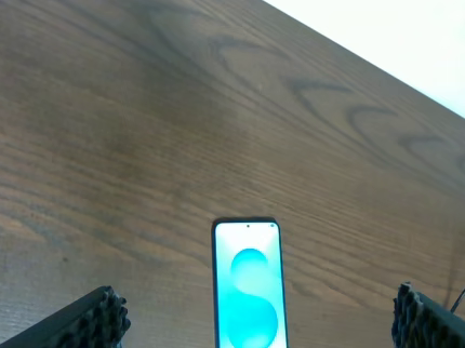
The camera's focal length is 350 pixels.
<question>How far must the arm move sideways so the gripper is aligned with the phone at (246, 238) in millimetres? Use signs: + is right.</question>
<answer>-17</answer>
<question>Checking: how far is the phone at (246, 238) from my camera right now in millimetres?</question>
<answer>358</answer>
